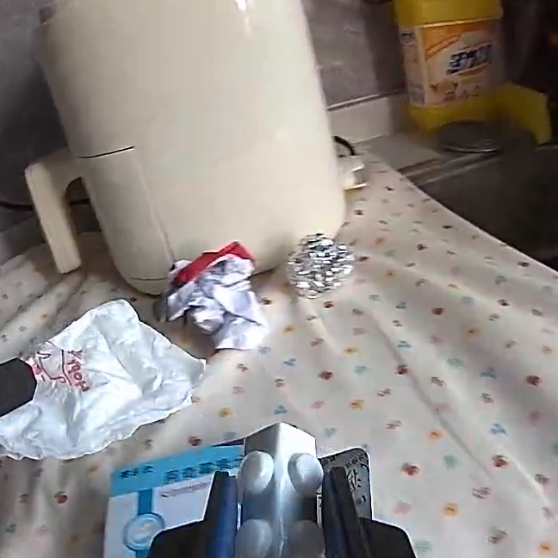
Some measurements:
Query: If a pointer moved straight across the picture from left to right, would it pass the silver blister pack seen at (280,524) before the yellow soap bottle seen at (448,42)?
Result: Yes
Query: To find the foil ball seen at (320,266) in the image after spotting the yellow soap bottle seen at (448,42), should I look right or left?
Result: Left
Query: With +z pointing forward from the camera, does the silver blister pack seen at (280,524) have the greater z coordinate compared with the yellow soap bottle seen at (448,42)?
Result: No
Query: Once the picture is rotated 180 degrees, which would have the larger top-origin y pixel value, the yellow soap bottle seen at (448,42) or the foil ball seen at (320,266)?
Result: The yellow soap bottle
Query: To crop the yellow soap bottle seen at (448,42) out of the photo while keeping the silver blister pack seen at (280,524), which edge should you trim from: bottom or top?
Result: Top
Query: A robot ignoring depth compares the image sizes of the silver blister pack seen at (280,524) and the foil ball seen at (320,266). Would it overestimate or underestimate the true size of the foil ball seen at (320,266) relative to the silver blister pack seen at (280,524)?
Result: Underestimate
